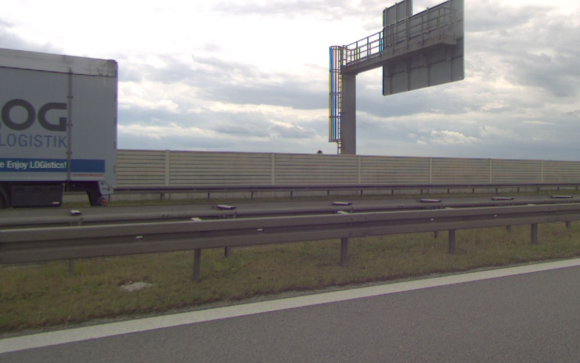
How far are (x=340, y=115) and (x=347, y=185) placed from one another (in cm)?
470

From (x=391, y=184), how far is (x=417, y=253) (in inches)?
730

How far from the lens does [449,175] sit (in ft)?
93.6

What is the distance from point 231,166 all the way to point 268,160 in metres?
1.90

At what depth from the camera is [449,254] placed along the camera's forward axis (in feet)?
22.6

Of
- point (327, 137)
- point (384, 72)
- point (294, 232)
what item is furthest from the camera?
point (327, 137)

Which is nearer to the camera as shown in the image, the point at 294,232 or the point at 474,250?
the point at 294,232

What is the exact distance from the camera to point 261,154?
23551 millimetres

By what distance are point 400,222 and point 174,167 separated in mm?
8063

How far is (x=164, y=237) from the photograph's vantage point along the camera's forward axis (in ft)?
17.0

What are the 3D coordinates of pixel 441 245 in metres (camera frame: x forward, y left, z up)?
(7.75, -2.49, -1.00)

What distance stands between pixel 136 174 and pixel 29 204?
21.0 feet

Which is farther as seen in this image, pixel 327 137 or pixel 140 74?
pixel 327 137

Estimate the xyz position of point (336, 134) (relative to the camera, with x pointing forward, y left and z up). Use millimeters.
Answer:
(26856, -2653, 2564)

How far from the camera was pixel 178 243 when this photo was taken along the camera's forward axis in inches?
207

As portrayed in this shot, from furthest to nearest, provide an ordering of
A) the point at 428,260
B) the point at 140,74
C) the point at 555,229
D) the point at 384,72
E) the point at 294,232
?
the point at 384,72, the point at 140,74, the point at 555,229, the point at 428,260, the point at 294,232

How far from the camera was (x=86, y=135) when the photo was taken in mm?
12195

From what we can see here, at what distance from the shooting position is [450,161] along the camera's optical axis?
28.6m

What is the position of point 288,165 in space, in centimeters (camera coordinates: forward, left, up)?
(2411, 6, 78)

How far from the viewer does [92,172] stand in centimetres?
1230

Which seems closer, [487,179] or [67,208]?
[67,208]

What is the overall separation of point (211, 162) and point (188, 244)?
57.1 ft

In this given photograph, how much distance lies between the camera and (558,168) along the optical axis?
3294 centimetres
